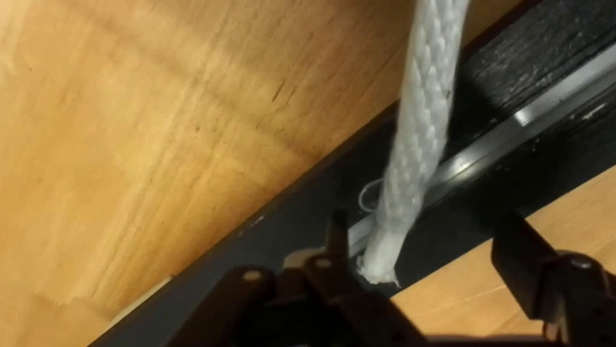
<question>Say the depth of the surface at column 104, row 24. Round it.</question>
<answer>The distance between the lens and the surface at column 104, row 24 is 22 cm.</answer>
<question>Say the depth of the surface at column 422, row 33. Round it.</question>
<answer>The distance between the lens and the surface at column 422, row 33 is 14 cm.</answer>
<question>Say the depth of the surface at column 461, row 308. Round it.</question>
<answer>The distance between the lens and the surface at column 461, row 308 is 27 cm.</answer>
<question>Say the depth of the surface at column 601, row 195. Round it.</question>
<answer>The distance between the lens and the surface at column 601, row 195 is 22 cm.</answer>
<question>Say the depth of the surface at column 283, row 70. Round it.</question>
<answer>The distance between the lens and the surface at column 283, row 70 is 22 cm.</answer>
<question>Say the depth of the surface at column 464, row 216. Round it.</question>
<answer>The distance between the lens and the surface at column 464, row 216 is 18 cm.</answer>
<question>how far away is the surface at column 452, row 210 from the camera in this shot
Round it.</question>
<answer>From the viewpoint of this photo, the surface at column 452, row 210 is 18 cm away.</answer>
